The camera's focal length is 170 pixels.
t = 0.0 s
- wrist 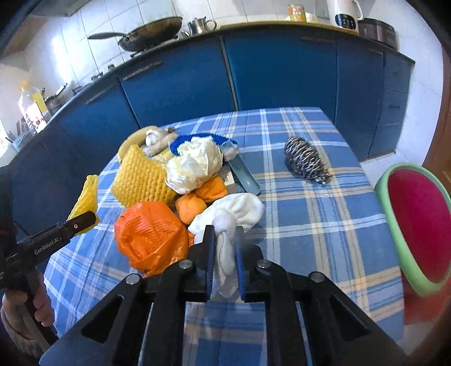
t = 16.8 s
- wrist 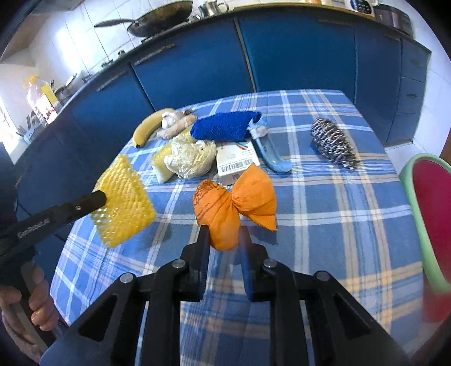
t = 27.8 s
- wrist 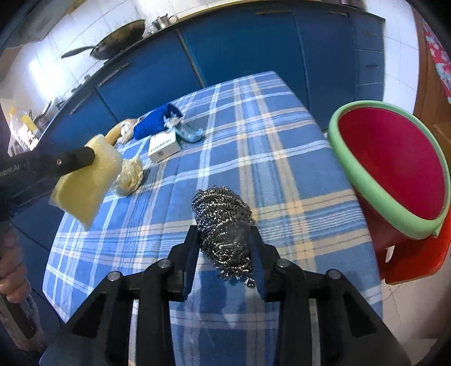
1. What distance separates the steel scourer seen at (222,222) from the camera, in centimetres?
roughly 11.4cm
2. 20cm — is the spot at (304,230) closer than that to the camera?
yes
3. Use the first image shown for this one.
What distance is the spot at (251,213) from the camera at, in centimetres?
roughly 14.6cm
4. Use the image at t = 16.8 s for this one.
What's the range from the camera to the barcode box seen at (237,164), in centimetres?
roughly 19.9cm
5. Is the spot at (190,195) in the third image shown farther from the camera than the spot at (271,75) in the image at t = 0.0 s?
no
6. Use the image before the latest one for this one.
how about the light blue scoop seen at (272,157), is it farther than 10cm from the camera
yes
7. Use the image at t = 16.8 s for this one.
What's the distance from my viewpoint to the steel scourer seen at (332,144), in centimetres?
roughly 16.5cm
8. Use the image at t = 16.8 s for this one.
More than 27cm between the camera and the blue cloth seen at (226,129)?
no
